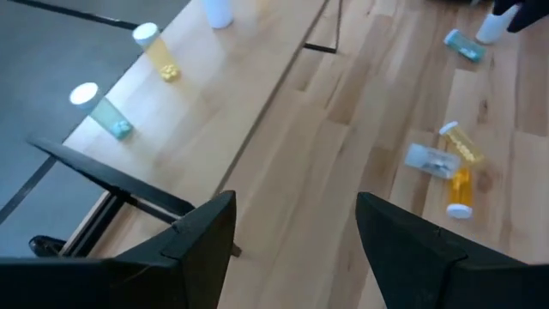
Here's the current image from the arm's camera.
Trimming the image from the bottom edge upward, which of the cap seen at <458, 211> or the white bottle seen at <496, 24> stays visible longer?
The white bottle.
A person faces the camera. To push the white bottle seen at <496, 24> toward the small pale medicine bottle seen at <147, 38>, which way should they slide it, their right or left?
Right.
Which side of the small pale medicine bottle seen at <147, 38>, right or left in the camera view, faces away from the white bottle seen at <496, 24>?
Left.
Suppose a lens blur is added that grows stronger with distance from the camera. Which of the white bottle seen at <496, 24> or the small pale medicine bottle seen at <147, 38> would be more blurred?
The white bottle.
